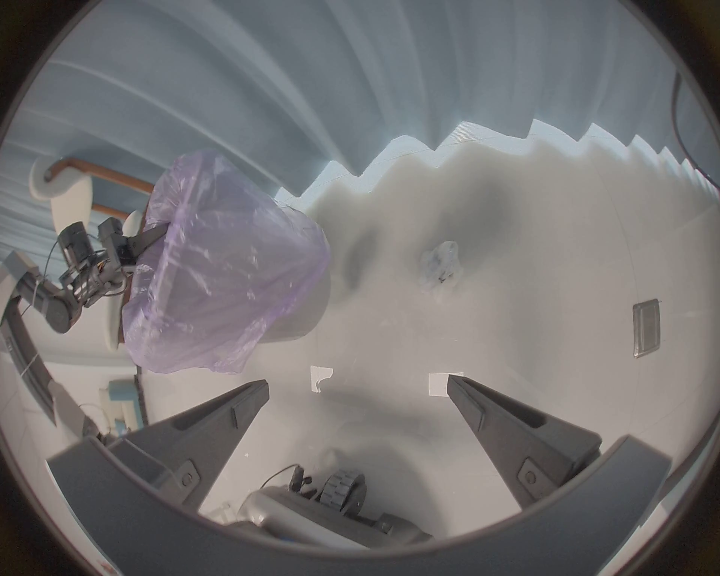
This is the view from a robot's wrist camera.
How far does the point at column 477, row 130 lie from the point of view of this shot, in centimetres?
38.2 cm

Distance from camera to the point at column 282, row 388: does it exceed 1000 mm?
no

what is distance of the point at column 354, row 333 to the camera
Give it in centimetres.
45.9 cm

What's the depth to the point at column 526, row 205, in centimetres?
32.5 cm

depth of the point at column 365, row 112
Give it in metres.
0.351 m

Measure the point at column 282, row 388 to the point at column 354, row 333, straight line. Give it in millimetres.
302 mm

